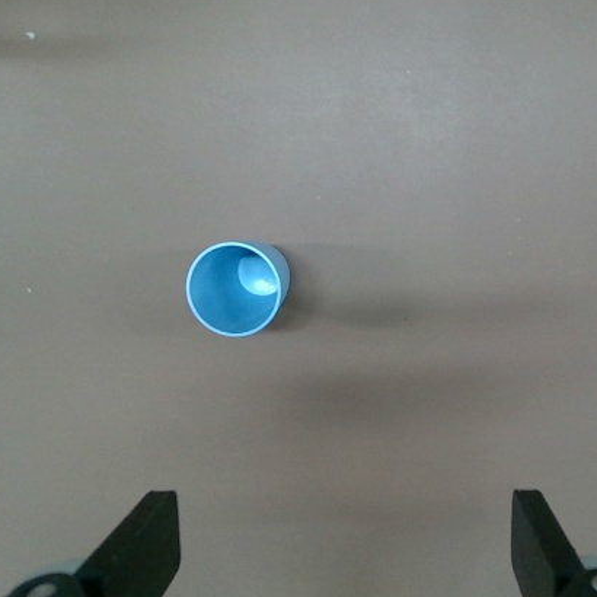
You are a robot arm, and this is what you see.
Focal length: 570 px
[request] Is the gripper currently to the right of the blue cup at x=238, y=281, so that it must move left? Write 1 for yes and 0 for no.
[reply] 1
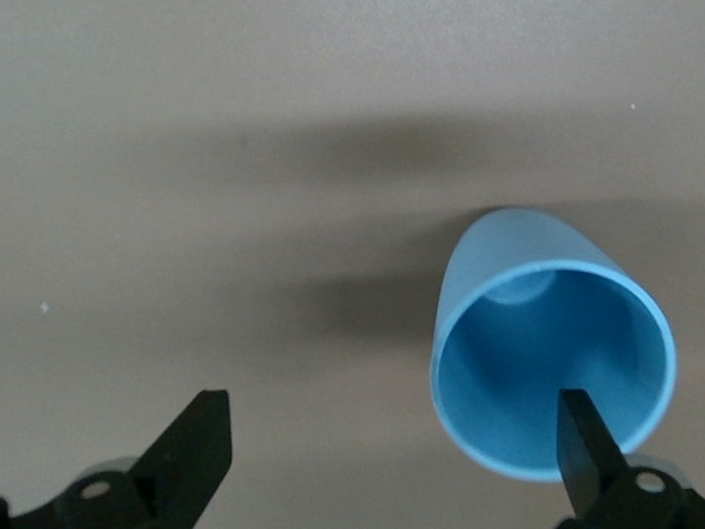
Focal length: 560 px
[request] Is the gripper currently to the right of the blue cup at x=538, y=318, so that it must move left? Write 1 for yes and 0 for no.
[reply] 0
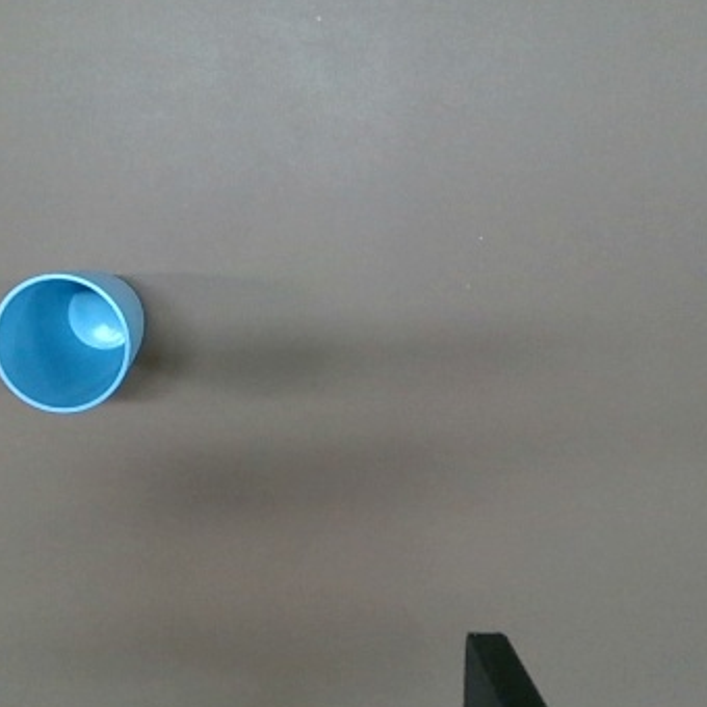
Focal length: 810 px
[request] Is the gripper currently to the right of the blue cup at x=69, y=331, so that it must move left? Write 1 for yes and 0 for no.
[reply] 1
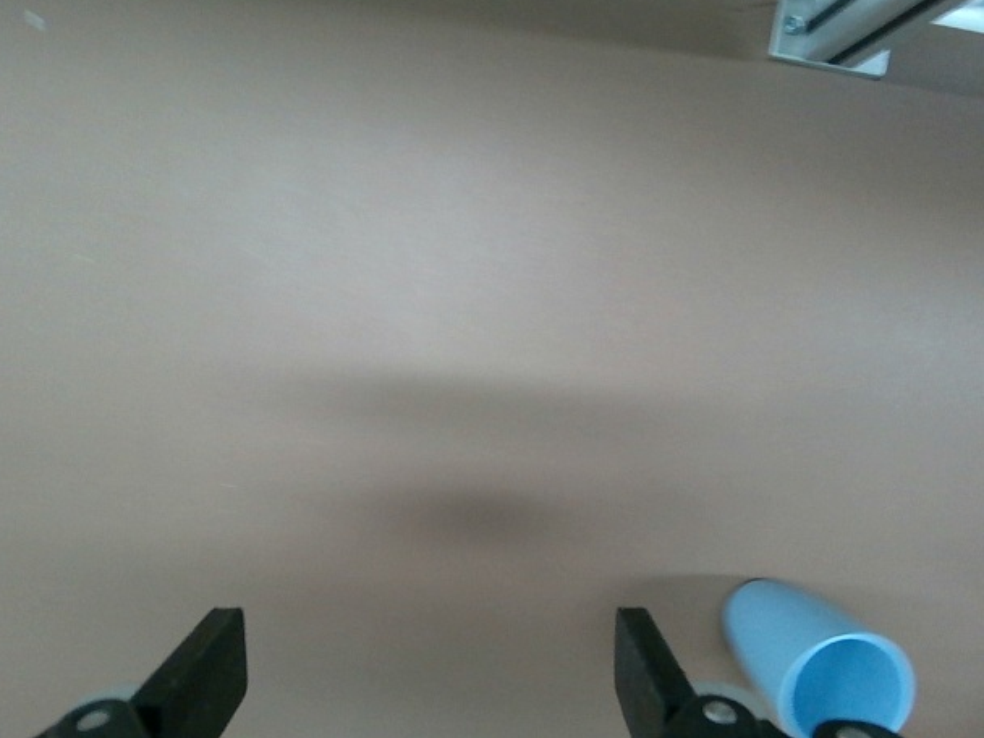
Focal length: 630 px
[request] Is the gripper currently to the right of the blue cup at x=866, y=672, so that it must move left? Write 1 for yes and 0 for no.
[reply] 0
